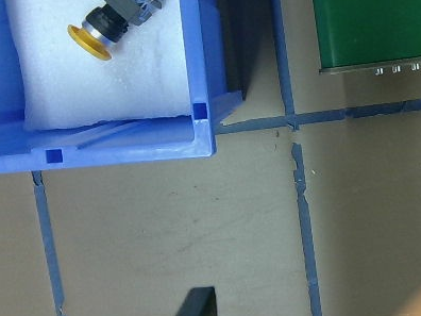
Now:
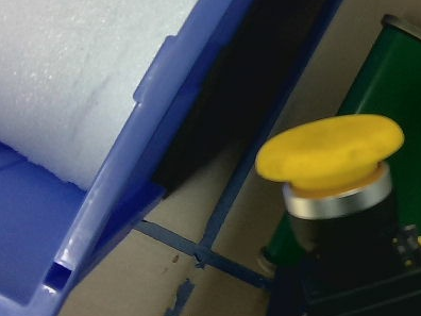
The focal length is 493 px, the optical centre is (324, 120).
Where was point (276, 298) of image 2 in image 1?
on the gripper
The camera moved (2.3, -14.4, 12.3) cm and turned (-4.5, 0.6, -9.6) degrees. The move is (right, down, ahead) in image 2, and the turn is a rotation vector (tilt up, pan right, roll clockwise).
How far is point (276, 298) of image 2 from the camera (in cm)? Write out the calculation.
In image 1: it moves with the camera, so can't triangulate
Depth ≈ 13.6 cm
